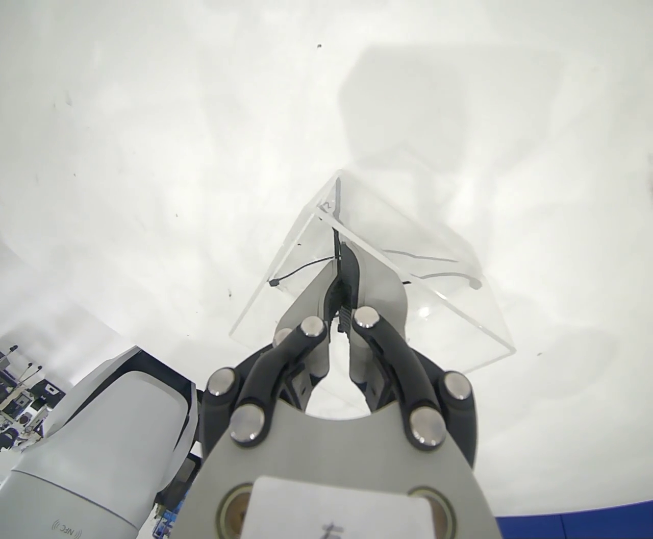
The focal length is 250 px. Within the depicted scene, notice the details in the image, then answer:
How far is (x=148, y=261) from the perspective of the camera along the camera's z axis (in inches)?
6.84

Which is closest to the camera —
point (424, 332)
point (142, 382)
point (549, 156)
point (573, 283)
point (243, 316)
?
point (549, 156)

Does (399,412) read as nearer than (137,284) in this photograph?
Yes

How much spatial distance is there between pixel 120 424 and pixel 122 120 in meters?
0.481

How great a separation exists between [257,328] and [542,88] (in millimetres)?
204

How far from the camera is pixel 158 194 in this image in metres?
0.136

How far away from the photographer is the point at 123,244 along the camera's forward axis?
16.9 centimetres

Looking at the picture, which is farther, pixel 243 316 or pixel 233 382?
pixel 243 316

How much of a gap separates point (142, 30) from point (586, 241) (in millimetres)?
208

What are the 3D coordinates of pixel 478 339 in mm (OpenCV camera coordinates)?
(87, 47, 145)

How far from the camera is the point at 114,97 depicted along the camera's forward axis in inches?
4.26

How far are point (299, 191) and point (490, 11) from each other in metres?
0.091

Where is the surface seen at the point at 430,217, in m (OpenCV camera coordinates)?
(0.044, -0.020, 0.109)

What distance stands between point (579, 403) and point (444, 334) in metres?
0.118

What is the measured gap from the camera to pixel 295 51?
0.085 m

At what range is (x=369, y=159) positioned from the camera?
0.101 meters

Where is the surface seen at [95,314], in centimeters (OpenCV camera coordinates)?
(-26.3, 5.8, 24.9)

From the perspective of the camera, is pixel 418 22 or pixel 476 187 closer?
pixel 418 22

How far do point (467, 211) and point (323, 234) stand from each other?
0.066m

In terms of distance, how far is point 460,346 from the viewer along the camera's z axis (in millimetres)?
151

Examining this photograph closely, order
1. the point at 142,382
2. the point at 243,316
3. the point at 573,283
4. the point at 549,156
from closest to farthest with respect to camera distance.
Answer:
the point at 549,156 → the point at 573,283 → the point at 243,316 → the point at 142,382

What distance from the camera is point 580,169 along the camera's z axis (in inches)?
3.38

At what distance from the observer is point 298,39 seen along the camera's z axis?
83 mm
